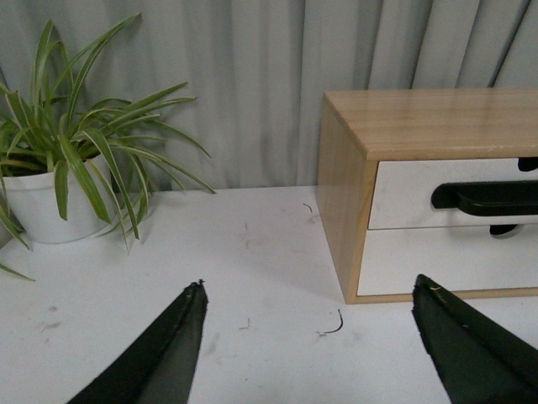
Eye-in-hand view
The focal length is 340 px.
**Figure out whether the drawer near (406, 184) lies left or right of the hand.**
Right.

**How far forward must the end effector still travel before its fingertips draw even with the drawer near (406, 184) (centimetres)?**
22.0 centimeters.

